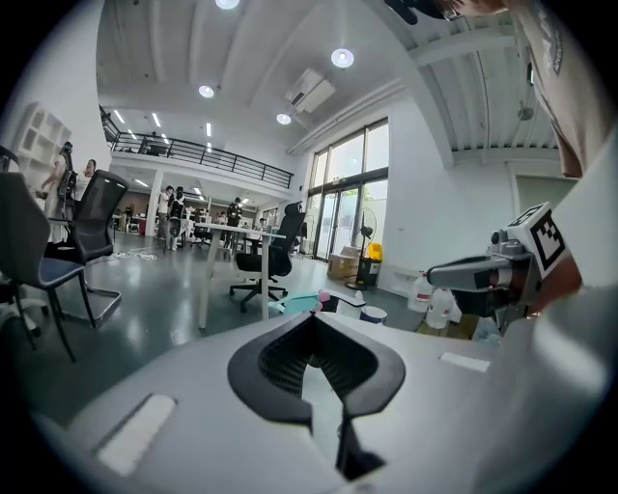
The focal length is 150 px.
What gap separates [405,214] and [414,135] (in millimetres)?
1753

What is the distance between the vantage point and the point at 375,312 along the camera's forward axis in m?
0.38

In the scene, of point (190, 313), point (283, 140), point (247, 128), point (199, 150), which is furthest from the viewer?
point (283, 140)

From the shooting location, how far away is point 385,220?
2.73 meters

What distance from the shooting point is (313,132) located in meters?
4.38

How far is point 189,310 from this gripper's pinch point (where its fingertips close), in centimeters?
139.2

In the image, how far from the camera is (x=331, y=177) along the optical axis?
4.58m

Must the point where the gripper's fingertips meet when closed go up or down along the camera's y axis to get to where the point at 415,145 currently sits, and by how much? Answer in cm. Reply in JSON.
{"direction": "up", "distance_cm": 206.7}

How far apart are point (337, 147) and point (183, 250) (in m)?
5.53

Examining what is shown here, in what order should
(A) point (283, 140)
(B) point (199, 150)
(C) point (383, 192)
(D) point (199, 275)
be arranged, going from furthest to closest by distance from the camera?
1. (A) point (283, 140)
2. (B) point (199, 150)
3. (C) point (383, 192)
4. (D) point (199, 275)

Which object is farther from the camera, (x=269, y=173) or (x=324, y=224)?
(x=269, y=173)

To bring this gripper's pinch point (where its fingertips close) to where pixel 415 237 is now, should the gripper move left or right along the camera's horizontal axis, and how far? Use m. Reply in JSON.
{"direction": "right", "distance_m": 1.845}

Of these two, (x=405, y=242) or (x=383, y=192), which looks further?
(x=383, y=192)

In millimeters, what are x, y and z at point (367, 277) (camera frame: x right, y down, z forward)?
(1106, 633, 2719)

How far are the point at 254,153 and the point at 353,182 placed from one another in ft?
13.46

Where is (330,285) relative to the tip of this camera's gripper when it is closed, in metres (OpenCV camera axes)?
(0.333, 0.636, 2.338)

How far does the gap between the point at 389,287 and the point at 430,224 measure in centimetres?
135.9

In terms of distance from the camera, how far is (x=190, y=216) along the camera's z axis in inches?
126.65

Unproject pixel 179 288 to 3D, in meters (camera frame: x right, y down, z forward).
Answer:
(-1.382, 0.461, 1.190)

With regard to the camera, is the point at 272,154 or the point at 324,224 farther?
the point at 272,154

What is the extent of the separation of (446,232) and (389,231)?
3.395 feet

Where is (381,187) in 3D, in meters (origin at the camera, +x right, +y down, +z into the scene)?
(1.679, -1.366, 3.130)

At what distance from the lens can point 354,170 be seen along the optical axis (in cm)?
381.6

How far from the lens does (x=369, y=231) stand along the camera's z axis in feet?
8.03

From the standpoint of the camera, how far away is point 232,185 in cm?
468.5

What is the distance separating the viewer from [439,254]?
192.3cm

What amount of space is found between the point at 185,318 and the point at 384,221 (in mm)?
3273
